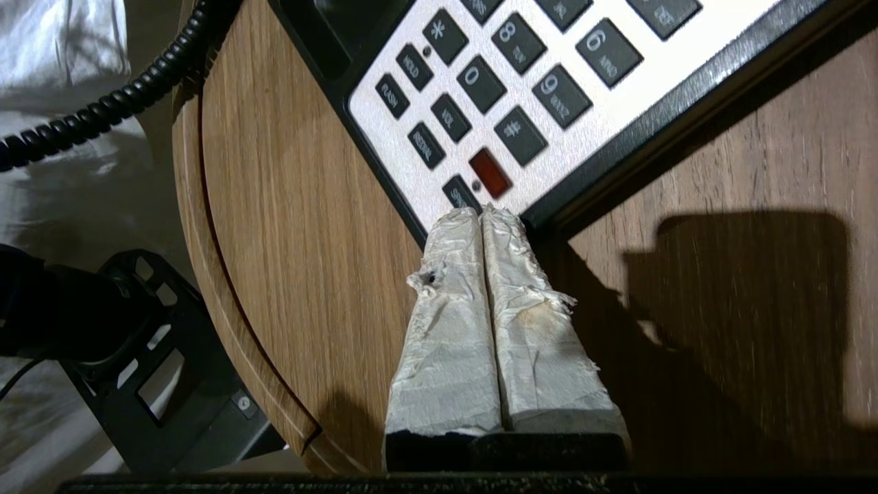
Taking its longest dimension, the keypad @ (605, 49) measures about 1.5 cm.
